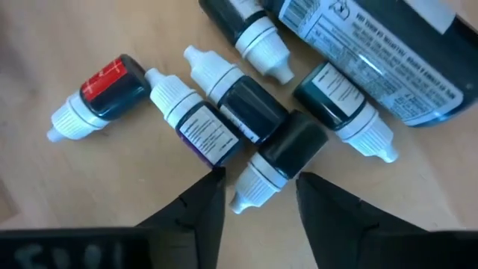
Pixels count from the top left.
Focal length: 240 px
Question: Scanning the image left to right, which of the white cap at (259, 181) or the red label at (104, 78) would the arm reach last?
Answer: The white cap

Question: From the camera's viewpoint, should the white cap at (259, 181) be moved left or right to close the sideways gap to the red label at (104, 78)?
Answer: Left

